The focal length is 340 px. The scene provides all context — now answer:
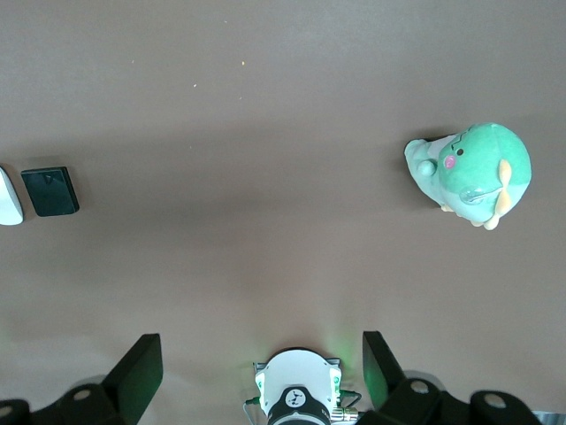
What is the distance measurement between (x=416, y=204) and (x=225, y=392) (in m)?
0.60

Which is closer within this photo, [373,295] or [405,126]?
[405,126]

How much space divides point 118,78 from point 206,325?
49.0cm

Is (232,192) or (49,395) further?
(49,395)

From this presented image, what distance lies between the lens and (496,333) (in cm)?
70.5

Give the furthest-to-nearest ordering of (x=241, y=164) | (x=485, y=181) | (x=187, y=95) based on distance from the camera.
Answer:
(x=241, y=164) → (x=187, y=95) → (x=485, y=181)

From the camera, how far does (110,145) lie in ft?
1.87

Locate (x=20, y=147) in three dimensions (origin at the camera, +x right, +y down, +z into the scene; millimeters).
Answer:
(-447, -112, 573)

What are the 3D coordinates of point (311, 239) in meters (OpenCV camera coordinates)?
(0.049, 0.047, 0.629)

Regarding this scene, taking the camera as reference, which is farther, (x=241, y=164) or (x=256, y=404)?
(x=256, y=404)

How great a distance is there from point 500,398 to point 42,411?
0.14 m

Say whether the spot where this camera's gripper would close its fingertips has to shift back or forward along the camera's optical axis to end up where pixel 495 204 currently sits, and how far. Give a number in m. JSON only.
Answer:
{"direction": "forward", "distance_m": 0.244}

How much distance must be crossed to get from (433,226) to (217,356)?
1.716 ft

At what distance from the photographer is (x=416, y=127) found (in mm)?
546

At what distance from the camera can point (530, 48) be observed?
0.50 meters

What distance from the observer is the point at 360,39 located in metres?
0.50

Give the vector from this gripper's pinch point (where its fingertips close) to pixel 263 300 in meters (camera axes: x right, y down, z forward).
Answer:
(-0.032, 0.114, 0.522)

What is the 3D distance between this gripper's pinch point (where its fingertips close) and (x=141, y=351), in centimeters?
5.6

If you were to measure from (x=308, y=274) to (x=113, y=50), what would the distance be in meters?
0.49

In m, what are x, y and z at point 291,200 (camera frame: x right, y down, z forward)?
(0.011, -0.023, 0.601)

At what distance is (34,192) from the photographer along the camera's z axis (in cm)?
58.7

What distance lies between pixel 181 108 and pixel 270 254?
297 millimetres

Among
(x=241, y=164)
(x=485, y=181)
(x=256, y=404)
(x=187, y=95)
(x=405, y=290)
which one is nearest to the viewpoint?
(x=485, y=181)

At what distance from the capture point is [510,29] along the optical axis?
0.49 meters

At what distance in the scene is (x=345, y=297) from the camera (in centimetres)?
67.8

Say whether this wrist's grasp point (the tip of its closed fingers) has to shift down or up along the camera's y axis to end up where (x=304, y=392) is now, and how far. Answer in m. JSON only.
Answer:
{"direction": "down", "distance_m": 0.280}

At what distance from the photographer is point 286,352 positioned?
726 millimetres
